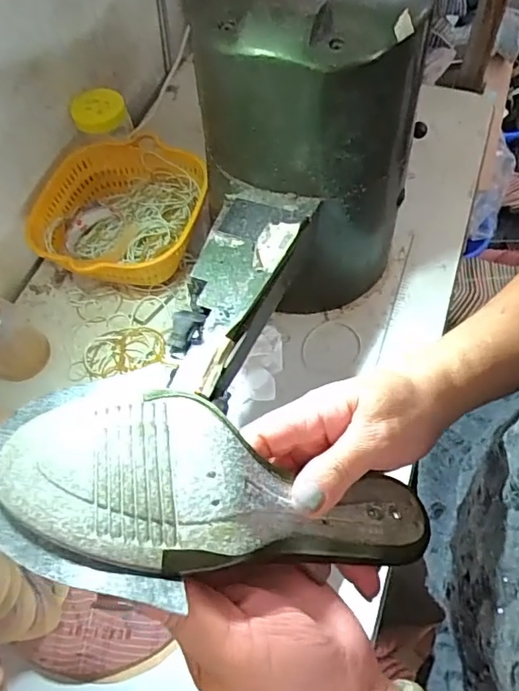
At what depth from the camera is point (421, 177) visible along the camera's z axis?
0.751 metres

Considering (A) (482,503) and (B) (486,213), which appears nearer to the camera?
(A) (482,503)

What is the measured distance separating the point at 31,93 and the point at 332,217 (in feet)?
1.341

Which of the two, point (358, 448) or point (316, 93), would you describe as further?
point (316, 93)

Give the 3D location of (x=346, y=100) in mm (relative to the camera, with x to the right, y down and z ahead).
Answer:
(68, -191, 407)

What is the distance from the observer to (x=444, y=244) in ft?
2.311

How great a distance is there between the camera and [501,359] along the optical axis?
0.298m

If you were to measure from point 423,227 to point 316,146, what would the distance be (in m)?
0.326

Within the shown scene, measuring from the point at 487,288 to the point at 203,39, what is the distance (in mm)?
1004

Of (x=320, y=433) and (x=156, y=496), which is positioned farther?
(x=320, y=433)

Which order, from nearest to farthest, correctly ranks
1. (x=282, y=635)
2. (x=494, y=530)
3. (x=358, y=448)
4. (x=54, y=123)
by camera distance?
(x=282, y=635)
(x=358, y=448)
(x=494, y=530)
(x=54, y=123)

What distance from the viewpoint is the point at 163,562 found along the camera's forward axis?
204 millimetres

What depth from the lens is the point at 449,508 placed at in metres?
0.479

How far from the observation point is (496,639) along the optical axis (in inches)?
10.67

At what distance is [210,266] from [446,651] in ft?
1.417

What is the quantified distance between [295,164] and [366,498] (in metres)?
0.299

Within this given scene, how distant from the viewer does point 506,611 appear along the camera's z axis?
260mm

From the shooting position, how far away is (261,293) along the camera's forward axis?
44.4cm

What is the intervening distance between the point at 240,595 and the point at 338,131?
1.175 feet

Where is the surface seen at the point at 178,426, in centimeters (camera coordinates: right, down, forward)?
(-3.7, 3.7, 23.8)

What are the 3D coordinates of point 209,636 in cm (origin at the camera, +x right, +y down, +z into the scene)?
(-1.9, 11.1, 19.9)

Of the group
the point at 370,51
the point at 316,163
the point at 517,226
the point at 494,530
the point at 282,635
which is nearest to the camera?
the point at 282,635

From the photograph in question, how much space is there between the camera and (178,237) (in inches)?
25.20
